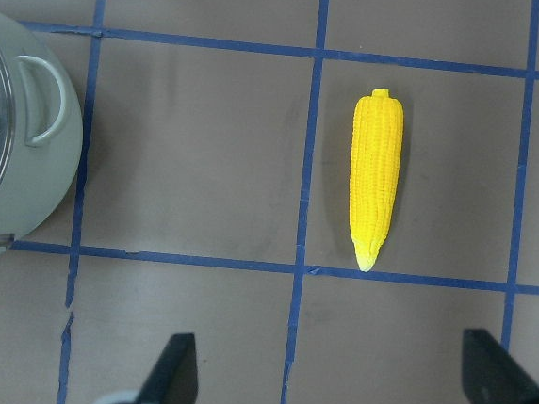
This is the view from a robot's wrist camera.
From the camera's perspective, should a hand pushing the lid sideways away from the gripper start on its left or right side? Right.
From the viewpoint of someone facing the lens, which side is the lid on when compared to the corn, right or left? Right.
If this photo were flipped vertically, would the corn appear on the left or right side of the gripper? Right.
